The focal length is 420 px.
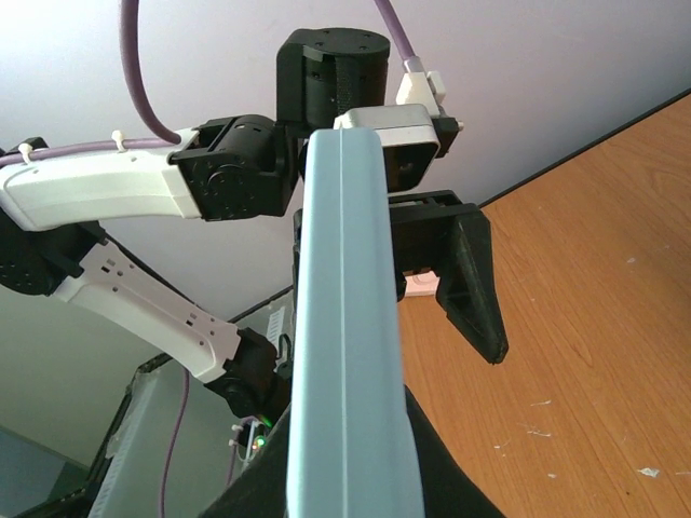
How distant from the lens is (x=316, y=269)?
0.07 m

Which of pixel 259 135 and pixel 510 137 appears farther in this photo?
pixel 510 137

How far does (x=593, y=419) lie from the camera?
36.8cm

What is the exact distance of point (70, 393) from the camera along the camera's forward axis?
1174 millimetres

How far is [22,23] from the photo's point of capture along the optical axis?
56.9 centimetres

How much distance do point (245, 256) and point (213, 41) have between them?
381 millimetres

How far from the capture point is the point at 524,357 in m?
0.45

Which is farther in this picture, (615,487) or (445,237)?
(615,487)

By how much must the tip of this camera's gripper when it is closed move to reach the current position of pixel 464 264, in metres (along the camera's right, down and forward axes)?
(0.065, -0.028, 0.140)

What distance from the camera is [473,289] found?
0.23 metres

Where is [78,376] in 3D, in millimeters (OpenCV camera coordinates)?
(-719, 321, 1126)

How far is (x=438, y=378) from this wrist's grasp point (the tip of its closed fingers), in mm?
430

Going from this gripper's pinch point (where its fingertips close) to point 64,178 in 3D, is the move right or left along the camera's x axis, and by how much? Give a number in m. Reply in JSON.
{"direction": "left", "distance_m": 0.222}

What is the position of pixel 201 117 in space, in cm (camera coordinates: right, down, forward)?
(-22.2, -21.6, 65.0)

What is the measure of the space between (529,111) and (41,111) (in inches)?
29.74

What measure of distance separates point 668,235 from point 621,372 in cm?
16.9

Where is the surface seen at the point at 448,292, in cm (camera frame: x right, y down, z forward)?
(6.3, 2.2, 25.9)

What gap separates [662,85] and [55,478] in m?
3.35

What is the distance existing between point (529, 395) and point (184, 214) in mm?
365

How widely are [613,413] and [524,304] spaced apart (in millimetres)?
157

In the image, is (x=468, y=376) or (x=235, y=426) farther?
(x=235, y=426)

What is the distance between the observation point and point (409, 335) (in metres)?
0.57

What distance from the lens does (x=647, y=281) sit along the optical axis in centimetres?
42.4

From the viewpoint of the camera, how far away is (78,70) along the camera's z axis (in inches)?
23.82

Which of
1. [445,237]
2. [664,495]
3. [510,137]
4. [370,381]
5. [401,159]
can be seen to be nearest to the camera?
[370,381]

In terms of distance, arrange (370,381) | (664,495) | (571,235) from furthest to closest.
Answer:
(571,235) → (664,495) → (370,381)

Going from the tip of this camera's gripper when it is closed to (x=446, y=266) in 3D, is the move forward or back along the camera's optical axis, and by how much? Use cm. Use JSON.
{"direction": "forward", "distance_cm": 16.3}
